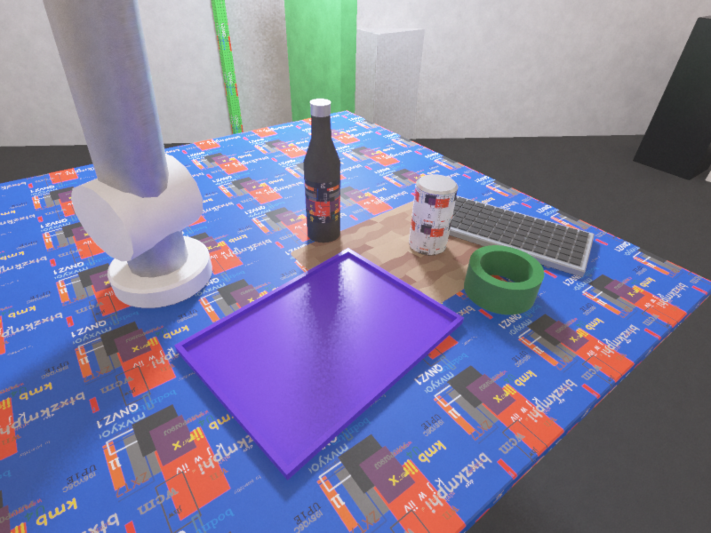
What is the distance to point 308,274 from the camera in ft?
2.135

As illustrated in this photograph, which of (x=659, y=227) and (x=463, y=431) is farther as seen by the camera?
(x=659, y=227)

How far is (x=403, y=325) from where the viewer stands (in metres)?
0.578

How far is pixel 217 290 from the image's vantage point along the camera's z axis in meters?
0.631

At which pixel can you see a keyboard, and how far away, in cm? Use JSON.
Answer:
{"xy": [523, 234], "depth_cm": 74.1}

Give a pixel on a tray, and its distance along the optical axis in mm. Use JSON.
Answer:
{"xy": [315, 354], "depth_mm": 535}

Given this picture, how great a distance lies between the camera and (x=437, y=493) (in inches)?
16.01

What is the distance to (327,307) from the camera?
60.3cm

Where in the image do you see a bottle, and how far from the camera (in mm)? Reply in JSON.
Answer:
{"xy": [322, 177], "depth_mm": 659}

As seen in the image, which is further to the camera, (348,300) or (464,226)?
(464,226)

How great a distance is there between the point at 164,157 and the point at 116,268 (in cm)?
19.2

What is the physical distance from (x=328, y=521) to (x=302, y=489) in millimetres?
38

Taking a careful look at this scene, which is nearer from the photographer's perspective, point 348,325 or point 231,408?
point 231,408

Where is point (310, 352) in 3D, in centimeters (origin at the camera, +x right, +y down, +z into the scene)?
(-5.7, 11.0, 53.7)

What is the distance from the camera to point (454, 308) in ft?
2.010

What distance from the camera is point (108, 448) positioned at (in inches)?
17.10

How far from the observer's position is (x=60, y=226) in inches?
29.78

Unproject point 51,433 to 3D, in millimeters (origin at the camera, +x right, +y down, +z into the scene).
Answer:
(-322, 178, 445)

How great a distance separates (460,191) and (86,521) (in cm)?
80.5

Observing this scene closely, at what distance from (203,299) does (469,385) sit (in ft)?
1.275
